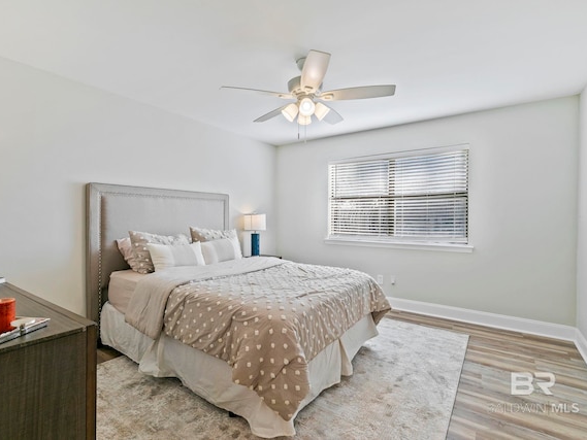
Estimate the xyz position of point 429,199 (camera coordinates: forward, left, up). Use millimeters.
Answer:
(4070, -1765, 267)

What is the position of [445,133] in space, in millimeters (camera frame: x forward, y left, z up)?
(3898, -1880, 1077)

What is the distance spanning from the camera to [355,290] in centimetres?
263

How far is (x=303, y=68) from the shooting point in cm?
212

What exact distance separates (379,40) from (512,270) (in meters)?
2.91

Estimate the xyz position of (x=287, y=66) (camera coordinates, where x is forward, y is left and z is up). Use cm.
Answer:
(255, 6, 127)

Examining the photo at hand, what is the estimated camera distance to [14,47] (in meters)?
2.26

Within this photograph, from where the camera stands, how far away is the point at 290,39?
2181mm

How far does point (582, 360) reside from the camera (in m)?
2.81

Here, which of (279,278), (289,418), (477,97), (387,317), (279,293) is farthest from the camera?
(387,317)

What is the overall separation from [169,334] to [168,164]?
7.08ft

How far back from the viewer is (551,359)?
283 centimetres

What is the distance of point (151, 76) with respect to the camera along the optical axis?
2.74 m

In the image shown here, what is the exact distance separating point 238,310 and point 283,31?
188 centimetres

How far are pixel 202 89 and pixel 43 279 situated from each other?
2.26 m

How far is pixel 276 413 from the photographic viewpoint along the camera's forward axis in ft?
5.59

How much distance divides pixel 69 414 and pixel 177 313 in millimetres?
1154

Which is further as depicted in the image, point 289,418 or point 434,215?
point 434,215

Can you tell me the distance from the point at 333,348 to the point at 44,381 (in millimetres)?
1760

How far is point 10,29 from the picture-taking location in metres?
2.04

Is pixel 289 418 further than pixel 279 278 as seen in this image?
No

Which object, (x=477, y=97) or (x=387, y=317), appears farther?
(x=387, y=317)

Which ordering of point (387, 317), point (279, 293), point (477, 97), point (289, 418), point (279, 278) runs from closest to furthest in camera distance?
point (289, 418) → point (279, 293) → point (279, 278) → point (477, 97) → point (387, 317)
